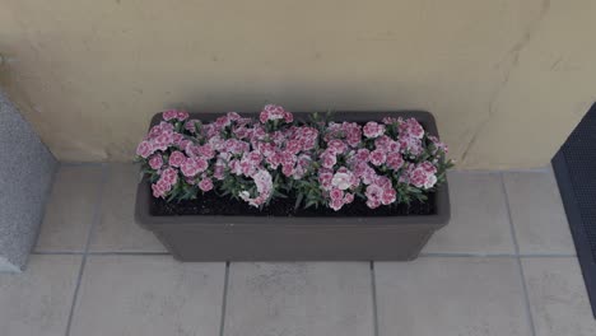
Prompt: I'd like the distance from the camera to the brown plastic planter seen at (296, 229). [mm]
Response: The camera is 1554 mm from the brown plastic planter seen at (296, 229).

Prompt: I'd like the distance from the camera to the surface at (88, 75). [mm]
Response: The camera is 1588 mm from the surface at (88, 75).

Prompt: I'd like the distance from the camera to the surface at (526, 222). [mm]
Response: The camera is 1782 mm from the surface at (526, 222).

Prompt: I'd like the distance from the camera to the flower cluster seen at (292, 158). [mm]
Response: The camera is 1515 mm from the flower cluster seen at (292, 158).

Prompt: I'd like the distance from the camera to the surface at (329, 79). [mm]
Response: The camera is 1578 mm from the surface at (329, 79).

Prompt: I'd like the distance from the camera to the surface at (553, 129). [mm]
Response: The camera is 1711 mm from the surface at (553, 129).

